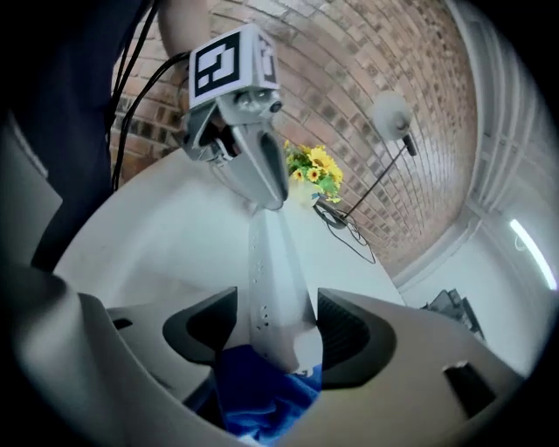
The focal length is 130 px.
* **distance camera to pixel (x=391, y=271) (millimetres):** 1909
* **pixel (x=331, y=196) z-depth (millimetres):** 358
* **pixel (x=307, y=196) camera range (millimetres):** 400
